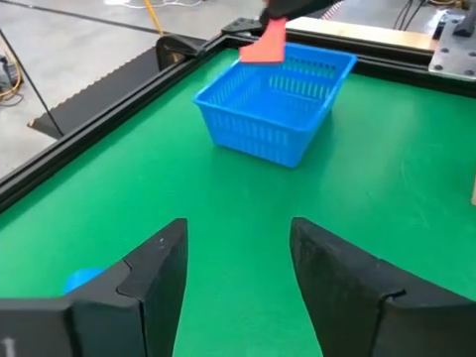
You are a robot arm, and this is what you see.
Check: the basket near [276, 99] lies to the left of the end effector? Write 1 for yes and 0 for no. 0
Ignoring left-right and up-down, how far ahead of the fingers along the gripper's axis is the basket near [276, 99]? 29.7 centimetres
